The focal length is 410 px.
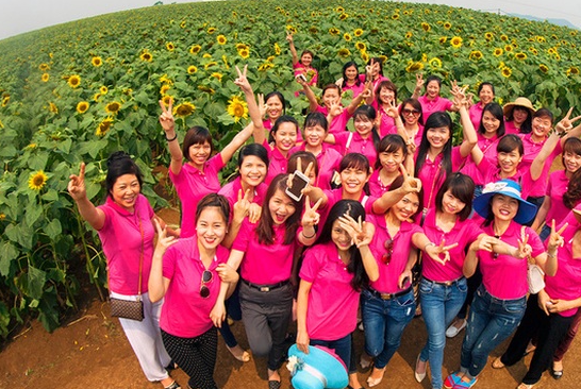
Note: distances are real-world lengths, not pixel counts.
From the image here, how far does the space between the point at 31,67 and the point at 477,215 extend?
48.0ft

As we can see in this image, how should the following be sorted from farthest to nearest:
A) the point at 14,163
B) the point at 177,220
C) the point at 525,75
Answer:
1. the point at 525,75
2. the point at 177,220
3. the point at 14,163

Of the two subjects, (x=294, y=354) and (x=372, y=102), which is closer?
(x=294, y=354)

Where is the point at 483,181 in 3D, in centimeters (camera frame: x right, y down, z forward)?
(198, -14, 411)

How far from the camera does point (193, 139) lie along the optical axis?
11.4ft

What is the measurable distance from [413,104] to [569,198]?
182 centimetres

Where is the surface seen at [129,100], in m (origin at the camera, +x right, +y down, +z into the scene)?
(-2.21, -1.29, 5.87)

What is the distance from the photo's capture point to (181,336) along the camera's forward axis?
2.95 metres

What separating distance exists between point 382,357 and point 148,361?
2032mm

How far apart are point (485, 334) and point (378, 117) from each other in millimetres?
2795

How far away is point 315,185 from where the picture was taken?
144 inches

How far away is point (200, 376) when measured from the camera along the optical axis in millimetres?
3025

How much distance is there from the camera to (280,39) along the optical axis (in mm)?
11319

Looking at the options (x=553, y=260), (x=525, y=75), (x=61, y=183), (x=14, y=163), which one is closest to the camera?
(x=553, y=260)

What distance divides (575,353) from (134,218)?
438 cm

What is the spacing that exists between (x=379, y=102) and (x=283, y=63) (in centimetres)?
310

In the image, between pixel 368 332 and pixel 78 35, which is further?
pixel 78 35

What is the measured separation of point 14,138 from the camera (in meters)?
6.35

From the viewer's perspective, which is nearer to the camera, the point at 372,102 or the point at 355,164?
the point at 355,164

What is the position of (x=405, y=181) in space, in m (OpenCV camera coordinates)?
(0.79, -0.09, 2.77)

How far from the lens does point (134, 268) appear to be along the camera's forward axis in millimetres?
3108

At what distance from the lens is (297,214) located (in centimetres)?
301

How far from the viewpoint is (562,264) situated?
2.93 m
